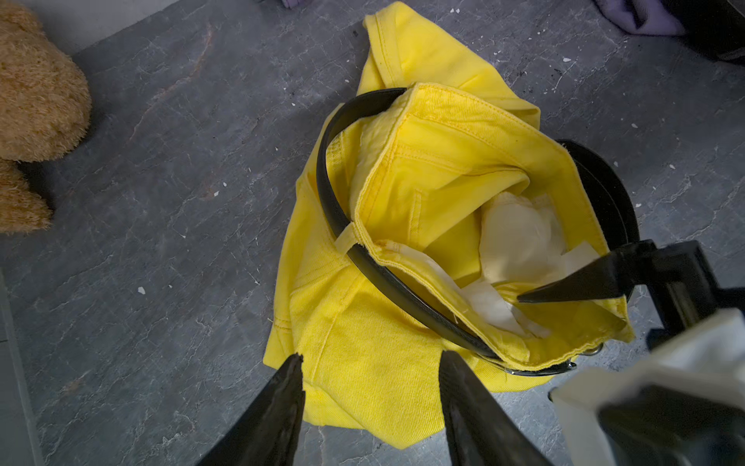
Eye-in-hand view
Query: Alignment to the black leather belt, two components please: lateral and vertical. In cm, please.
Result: Right by 0.2cm; up by 7.2cm
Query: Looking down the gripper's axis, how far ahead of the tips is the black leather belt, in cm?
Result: ~19.6cm
